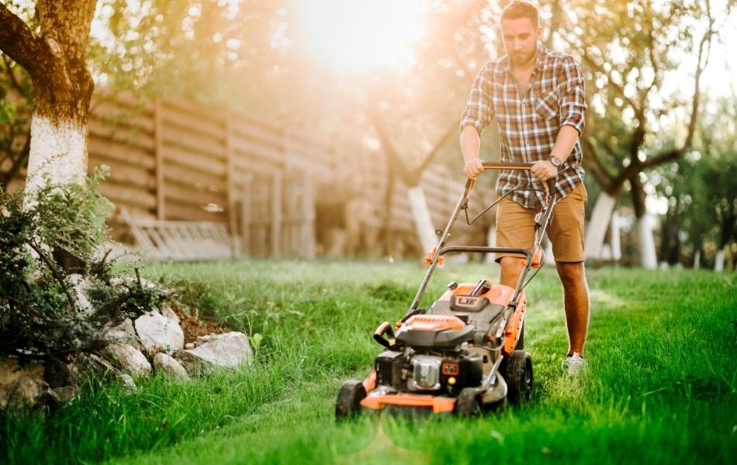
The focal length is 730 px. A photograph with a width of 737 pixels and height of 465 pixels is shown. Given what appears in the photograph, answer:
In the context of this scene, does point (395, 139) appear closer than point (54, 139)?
No

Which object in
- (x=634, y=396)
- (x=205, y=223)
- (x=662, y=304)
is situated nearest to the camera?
(x=634, y=396)

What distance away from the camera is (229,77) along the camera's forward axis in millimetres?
13203

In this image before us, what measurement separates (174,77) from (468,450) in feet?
35.7

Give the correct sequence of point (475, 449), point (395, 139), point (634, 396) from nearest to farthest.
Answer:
point (475, 449) < point (634, 396) < point (395, 139)

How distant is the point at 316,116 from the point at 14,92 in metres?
9.80

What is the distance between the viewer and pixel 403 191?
1894cm

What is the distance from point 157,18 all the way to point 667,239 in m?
18.1

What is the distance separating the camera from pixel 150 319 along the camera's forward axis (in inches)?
197

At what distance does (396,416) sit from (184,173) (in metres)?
9.42

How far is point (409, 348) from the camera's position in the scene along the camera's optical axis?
11.5 feet

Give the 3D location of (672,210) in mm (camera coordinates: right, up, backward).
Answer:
(8846, 644, -21156)

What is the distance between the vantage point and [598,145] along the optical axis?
16094 mm

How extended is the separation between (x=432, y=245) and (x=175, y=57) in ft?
17.8

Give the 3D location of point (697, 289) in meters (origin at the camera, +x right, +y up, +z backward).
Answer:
(3.42, -0.59, -7.54)

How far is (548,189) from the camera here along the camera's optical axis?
4.24 m

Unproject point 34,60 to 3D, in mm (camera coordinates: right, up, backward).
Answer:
(-2342, 1205, -5094)

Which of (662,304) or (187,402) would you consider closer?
(187,402)

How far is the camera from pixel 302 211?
12.8 meters

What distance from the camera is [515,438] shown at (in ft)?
9.71

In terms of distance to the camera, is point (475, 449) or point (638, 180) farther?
point (638, 180)

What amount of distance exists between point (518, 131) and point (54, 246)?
298cm

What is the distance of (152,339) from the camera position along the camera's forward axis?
488cm
